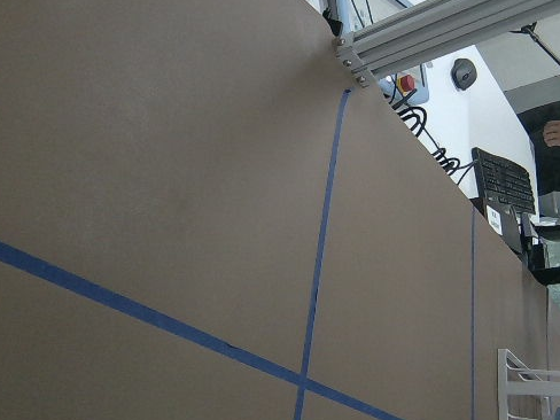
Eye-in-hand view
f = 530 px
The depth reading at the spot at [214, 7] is 19.1 inches.
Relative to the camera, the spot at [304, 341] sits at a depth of 19.6 inches.
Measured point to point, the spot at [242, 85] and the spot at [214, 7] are 2.9 inches apart.
